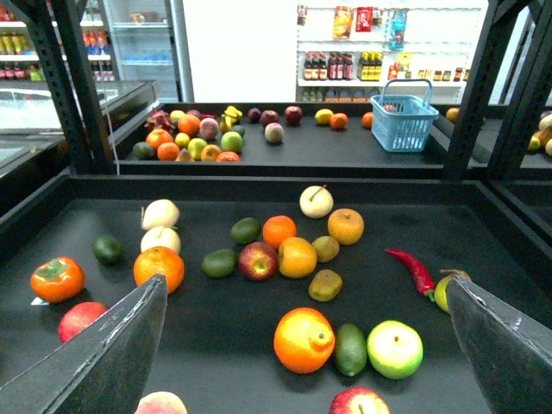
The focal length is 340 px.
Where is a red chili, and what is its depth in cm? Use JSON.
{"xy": [412, 266], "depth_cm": 72.9}
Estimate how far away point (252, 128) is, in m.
1.614
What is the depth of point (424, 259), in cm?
78.0
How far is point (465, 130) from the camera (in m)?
0.941
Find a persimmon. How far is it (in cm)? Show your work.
Pixel: (57, 278)
Endpoints: (48, 261), (67, 299)
Apparent size = sqrt((67 - 48)**2 + (299 - 261)**2) = 42 px
Actual size ~ 8.2 cm
Distance from the camera = focal length * actual size / apparent size = 340 * 8.2 / 42 = 66.4 cm
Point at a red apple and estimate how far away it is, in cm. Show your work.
Pixel: (259, 261)
Endpoints: (238, 261), (277, 261)
Apparent size = 277 - 238 = 39 px
Actual size ~ 7.9 cm
Distance from the camera = focal length * actual size / apparent size = 340 * 7.9 / 39 = 68.9 cm
